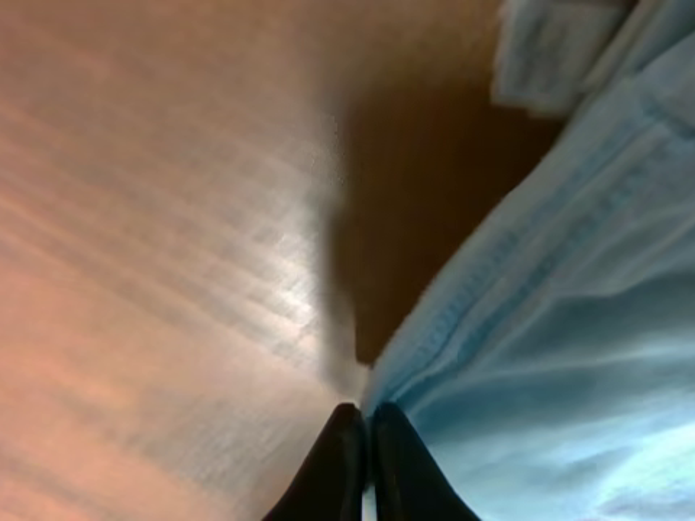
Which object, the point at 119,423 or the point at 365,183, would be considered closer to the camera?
the point at 365,183

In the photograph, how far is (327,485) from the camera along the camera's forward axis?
6.2 centimetres

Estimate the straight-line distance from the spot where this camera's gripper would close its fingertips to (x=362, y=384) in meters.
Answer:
0.017

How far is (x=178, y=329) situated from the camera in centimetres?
11.5

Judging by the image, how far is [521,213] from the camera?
8.8 cm

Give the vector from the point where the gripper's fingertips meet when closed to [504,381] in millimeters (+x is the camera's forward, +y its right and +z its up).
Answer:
(3, 30, 8)

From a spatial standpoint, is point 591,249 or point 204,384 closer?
point 591,249

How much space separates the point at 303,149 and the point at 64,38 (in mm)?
53

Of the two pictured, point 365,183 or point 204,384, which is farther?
point 204,384

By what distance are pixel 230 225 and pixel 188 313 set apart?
25mm

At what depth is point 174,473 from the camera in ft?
0.430

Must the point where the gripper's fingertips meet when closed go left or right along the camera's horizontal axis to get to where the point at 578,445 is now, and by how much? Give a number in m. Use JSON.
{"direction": "right", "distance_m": 0.048}

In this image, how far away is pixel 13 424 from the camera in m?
0.136

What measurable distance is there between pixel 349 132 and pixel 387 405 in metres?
0.053

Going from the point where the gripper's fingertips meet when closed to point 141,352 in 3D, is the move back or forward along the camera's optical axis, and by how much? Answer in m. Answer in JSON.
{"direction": "forward", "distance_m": 0.024}

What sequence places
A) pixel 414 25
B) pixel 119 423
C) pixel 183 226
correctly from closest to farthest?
pixel 414 25 < pixel 183 226 < pixel 119 423

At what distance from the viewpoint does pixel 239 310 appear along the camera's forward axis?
0.110 metres

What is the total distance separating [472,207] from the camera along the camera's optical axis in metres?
0.093

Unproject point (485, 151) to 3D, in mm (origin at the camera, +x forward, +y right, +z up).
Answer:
(89, 26, 21)

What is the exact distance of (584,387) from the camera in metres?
0.095

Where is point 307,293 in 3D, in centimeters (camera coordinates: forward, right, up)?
(10.5, -0.9, -0.7)

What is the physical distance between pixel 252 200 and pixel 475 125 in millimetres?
48

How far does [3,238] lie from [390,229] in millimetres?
93

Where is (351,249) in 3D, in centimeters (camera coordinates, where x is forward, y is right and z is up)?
(10.0, 0.1, 0.2)

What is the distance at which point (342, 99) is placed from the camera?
90 mm

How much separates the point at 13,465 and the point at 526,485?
145 mm

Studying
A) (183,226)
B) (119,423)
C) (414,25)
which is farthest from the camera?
(119,423)
